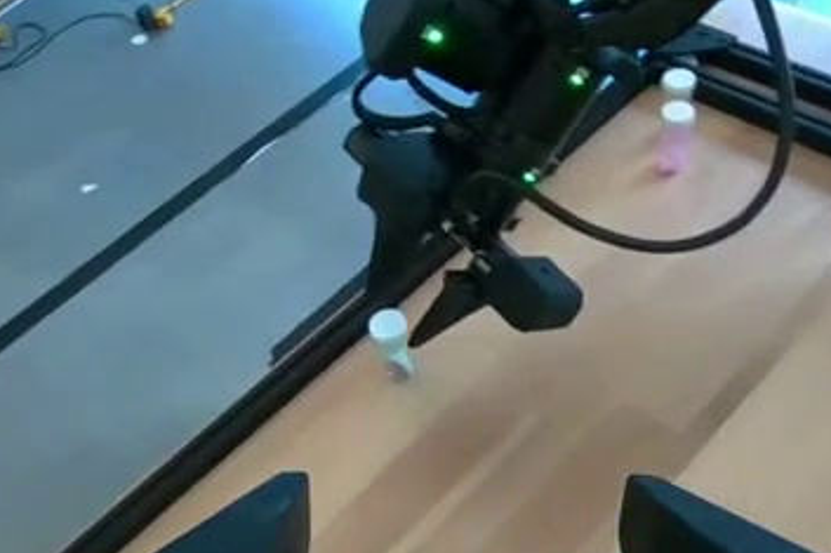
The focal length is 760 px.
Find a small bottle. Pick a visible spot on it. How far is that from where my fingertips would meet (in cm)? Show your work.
Where the fingertips would meet: pixel (466, 521), depth ~ 11.0 cm
Small bottle: pixel (679, 114), depth ~ 64.0 cm
Ahead = object depth - fingertip depth = 64.0 - 11.0 = 53.0 cm
Right of the fingertips ~ 22.9 cm
Down from the fingertips ~ -25.1 cm
Distance = sqrt(ahead**2 + right**2 + down**2) = sqrt(53.0**2 + 22.9**2 + (-25.1)**2) = 63.0 cm
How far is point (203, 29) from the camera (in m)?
2.51
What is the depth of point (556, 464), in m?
0.54
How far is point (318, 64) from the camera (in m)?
2.31
